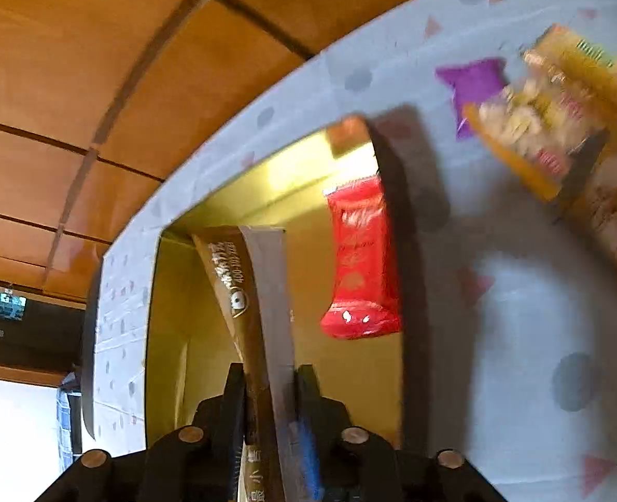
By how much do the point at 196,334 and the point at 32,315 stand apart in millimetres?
3191

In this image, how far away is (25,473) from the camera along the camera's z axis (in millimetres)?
1498

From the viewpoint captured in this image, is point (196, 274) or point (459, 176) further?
point (196, 274)

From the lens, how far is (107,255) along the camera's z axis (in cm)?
79.0

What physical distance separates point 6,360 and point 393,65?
3478 millimetres

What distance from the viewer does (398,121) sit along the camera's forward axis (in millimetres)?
257

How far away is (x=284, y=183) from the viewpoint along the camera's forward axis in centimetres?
30.3

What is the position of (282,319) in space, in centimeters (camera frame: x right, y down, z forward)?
(-0.9, 2.5, 11.4)

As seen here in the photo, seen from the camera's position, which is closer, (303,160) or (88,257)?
(303,160)

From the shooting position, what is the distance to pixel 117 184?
606 millimetres

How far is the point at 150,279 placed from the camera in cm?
51.3

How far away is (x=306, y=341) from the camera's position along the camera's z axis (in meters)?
0.251

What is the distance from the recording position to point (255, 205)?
0.330 meters

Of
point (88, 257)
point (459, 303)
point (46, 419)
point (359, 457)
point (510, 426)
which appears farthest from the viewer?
point (46, 419)

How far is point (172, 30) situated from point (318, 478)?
471 millimetres

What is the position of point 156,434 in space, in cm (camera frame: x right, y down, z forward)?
(-15.9, 19.5, 27.2)

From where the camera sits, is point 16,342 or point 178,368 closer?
point 178,368

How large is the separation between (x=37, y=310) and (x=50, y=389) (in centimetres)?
79.7

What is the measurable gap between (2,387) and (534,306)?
343.2 centimetres

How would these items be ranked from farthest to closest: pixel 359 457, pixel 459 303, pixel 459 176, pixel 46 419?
pixel 46 419 > pixel 459 176 > pixel 459 303 > pixel 359 457

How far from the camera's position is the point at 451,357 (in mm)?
179

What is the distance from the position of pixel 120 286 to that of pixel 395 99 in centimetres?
66.6

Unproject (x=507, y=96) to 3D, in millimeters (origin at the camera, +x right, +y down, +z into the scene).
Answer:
(131, -103, 160)
